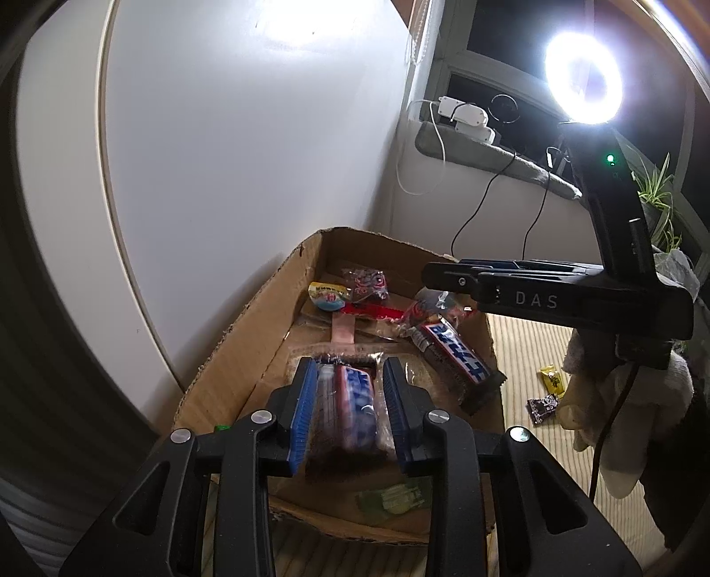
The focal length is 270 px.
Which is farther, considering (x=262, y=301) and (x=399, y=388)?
(x=262, y=301)

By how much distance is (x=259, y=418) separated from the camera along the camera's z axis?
0.254ft

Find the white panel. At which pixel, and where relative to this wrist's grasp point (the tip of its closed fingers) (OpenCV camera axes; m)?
(222, 156), offset (-0.076, -0.119, 0.007)

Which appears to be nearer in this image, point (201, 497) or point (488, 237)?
point (201, 497)

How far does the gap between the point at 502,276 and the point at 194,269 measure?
0.173 m

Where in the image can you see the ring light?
[581,80]

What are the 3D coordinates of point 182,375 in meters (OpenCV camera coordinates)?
(-0.121, 0.058, 0.167)

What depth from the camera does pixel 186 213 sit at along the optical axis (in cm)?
12.9

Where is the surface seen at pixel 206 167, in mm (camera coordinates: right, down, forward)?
(-81, -73, 129)

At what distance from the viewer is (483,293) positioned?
4.55 inches

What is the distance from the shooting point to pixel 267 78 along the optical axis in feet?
0.441

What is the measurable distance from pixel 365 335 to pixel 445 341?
90 millimetres

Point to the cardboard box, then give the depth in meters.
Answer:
(249,329), 0.172 meters

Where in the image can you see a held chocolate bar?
[346, 413]

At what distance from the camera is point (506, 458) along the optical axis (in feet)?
0.189

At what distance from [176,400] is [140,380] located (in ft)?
0.155

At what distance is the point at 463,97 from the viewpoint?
99.2 centimetres

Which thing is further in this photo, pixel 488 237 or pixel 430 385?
pixel 488 237

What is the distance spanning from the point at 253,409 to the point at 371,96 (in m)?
0.417

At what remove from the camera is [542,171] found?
46.1cm

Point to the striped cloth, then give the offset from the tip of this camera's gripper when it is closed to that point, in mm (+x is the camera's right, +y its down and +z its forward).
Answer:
(524, 351), offset (208, 31, 140)

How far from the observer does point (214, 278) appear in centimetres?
17.8
